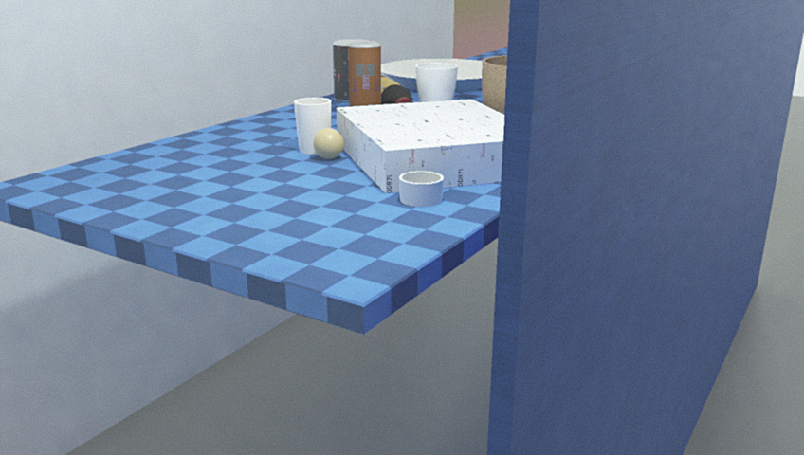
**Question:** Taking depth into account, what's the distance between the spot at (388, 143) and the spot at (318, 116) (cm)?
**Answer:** 18.1

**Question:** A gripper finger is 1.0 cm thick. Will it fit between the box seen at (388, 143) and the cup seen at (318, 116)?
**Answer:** yes

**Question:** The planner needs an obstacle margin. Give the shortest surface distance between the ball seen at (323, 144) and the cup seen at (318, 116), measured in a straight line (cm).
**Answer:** 0.7

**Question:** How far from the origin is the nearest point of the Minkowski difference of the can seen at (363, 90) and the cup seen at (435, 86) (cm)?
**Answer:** 7.3

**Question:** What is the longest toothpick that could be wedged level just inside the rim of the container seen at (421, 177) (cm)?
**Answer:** 4.7

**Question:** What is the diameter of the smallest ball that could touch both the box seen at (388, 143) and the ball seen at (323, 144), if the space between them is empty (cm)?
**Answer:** 0.9

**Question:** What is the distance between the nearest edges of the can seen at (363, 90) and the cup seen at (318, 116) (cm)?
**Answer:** 12.6

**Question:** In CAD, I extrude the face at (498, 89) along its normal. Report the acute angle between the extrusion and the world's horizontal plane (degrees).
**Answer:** 4

